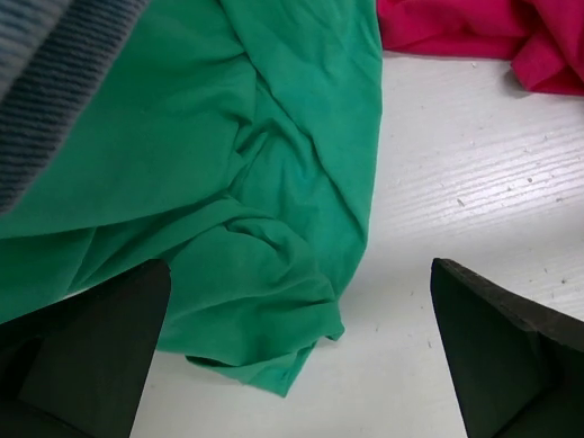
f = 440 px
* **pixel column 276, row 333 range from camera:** 25.1 cm
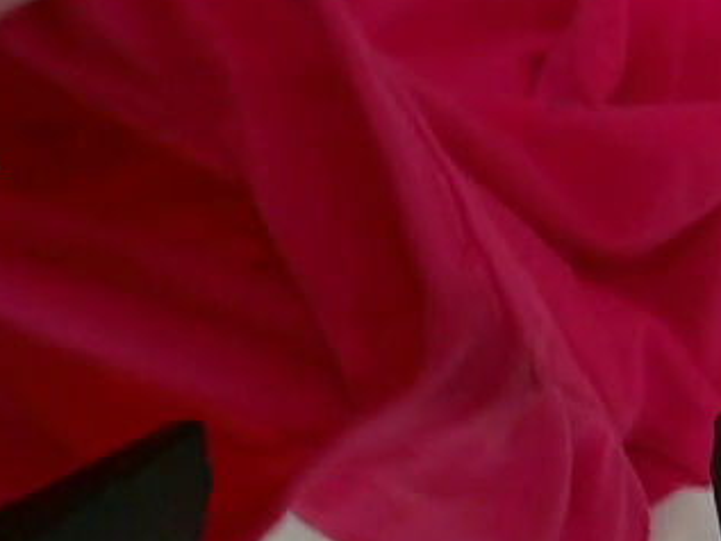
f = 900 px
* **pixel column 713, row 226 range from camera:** 24.0 cm
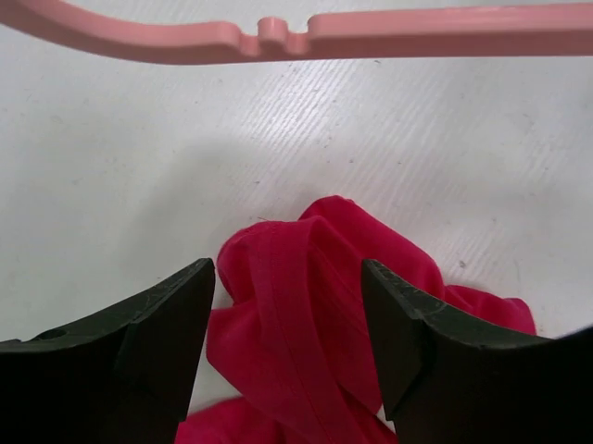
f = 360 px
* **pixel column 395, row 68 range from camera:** 21.0 cm
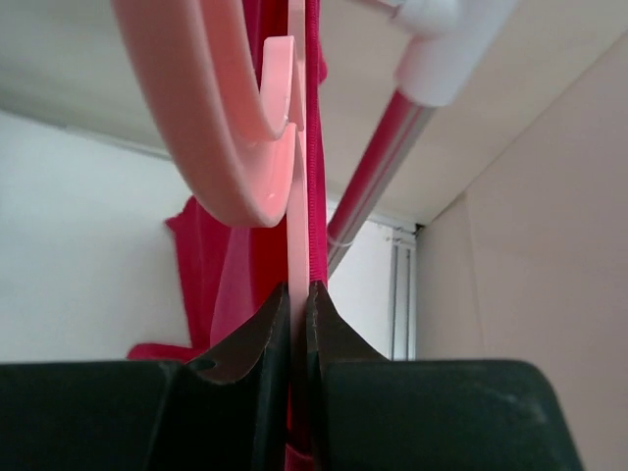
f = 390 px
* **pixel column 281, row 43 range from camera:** 12.7 cm
